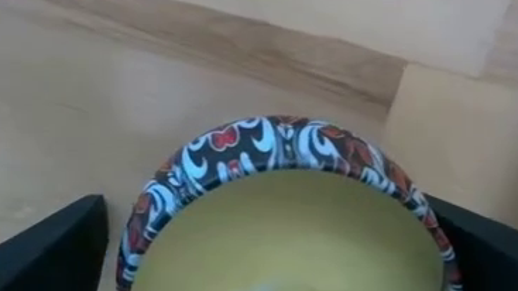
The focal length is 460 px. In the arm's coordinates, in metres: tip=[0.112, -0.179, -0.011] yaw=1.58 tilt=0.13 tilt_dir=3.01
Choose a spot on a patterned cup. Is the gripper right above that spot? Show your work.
Patterned cup: at (288, 262)
Going straight down, the gripper lands at: (267, 220)
Error right in the image ≈ 0.000 m
Error up in the image ≈ 0.005 m (as if seen from straight overhead; perspective puts the point's pixel below the landing spot)
Image right, in the arm's axes = (cos(yaw), sin(yaw)) = (cos(1.58), sin(1.58)) = (-0.009, 1.000)
Image up, in the arm's axes = (-sin(yaw), cos(yaw)) = (-1.000, -0.009)
Move = error right · image right + error up · image up = 0.000 · (-0.009, 1.000) + 0.005 · (-1.000, -0.009) = (-0.005, 0.000) m
New position = tip + move = (0.112, -0.179) + (-0.005, 0.000) = (0.107, -0.179) m
Length of the move = √((-0.005)² + 0.000²) = 0.005 m
Lined up (within 0.02 m)? 0.005 < 0.02, so yes
